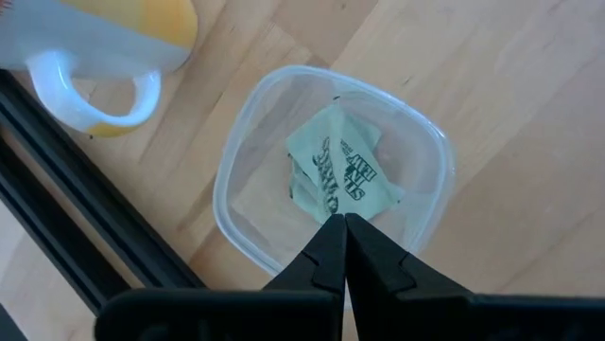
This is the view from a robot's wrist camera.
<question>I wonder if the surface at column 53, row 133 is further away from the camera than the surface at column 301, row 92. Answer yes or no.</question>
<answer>yes</answer>
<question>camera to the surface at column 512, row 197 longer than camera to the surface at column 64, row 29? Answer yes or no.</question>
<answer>yes</answer>
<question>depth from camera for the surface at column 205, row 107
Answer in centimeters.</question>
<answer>About 19.7 cm from the camera.</answer>
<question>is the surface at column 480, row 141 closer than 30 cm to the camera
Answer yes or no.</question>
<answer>yes</answer>
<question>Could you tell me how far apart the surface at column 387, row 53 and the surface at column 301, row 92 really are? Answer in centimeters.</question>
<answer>About 5.1 cm apart.</answer>
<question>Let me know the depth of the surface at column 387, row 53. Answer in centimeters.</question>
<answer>Depth: 16.1 cm.</answer>
